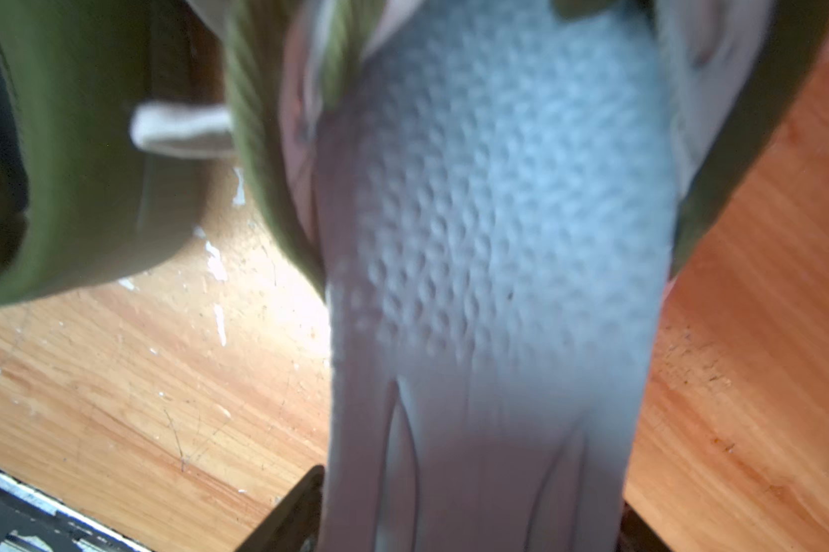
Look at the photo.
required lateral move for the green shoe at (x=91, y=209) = left
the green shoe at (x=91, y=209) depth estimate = 100 mm
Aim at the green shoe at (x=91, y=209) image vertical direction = up
